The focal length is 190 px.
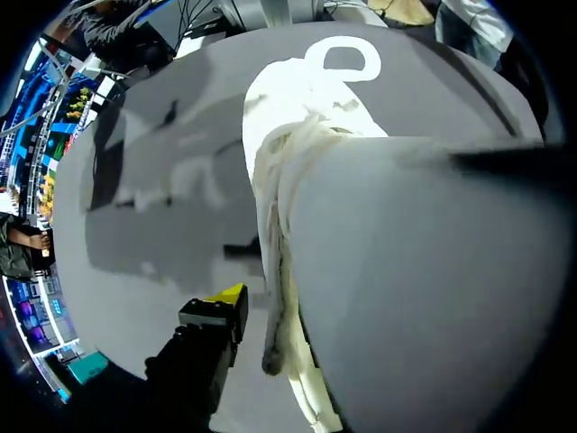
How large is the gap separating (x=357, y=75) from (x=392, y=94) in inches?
1.74

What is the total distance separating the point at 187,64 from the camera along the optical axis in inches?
7.55

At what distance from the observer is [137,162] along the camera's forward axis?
0.647 ft

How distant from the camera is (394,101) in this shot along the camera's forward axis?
0.498ft

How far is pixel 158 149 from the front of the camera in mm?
191

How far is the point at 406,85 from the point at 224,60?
0.754ft

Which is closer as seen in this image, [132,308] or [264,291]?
[264,291]

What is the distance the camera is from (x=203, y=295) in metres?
0.177

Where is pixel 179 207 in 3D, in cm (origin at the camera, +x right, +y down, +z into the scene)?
(-11.0, -0.9, 18.3)

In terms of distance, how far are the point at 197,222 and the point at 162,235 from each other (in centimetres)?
5.4

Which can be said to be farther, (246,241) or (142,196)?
(142,196)

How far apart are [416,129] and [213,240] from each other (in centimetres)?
23.9

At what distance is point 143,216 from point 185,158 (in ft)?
0.301

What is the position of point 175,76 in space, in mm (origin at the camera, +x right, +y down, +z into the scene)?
(-161, -210, 194)

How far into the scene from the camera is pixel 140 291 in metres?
0.192

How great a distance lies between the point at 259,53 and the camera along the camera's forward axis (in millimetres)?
175

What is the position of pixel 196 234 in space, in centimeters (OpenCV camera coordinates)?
(-8.7, 1.9, 17.9)

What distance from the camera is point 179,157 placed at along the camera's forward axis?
0.185 metres

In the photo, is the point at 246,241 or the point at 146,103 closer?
the point at 246,241

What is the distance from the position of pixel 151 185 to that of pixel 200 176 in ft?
0.255

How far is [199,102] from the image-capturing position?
0.604 ft
